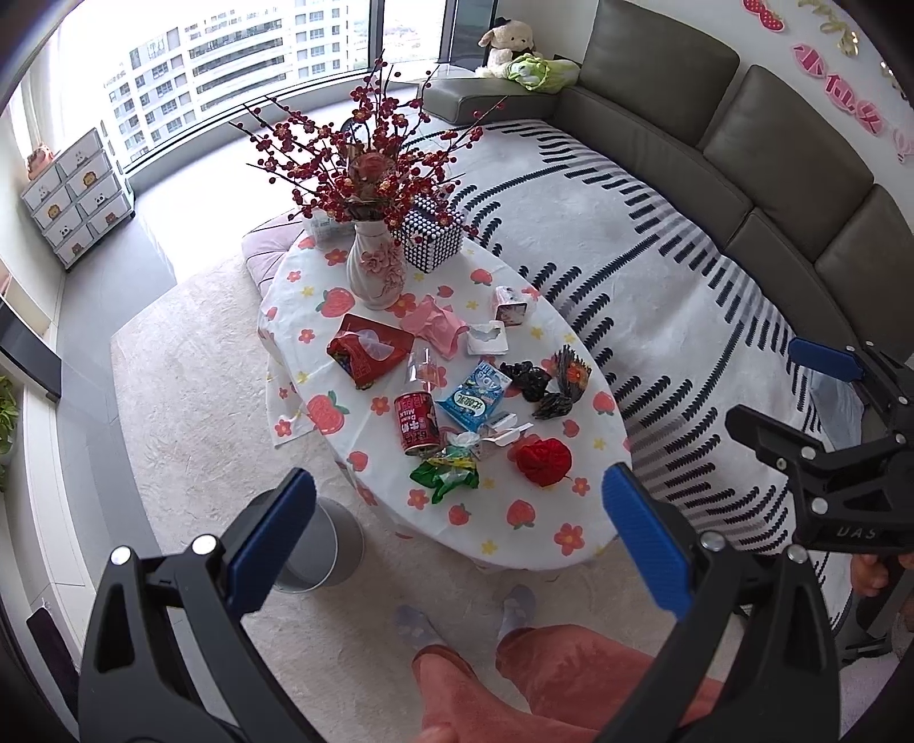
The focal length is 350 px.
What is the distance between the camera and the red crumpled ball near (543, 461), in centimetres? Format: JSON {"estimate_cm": 52.9}
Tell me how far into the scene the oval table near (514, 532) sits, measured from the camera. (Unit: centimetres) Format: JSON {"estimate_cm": 52.9}
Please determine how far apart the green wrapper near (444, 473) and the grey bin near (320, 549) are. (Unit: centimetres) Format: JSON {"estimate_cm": 52.1}
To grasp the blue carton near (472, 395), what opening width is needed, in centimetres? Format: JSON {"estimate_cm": 7.4}
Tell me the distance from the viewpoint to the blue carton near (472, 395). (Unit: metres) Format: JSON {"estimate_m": 0.589}
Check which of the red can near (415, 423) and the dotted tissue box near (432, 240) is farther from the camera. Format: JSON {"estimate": "dotted tissue box"}
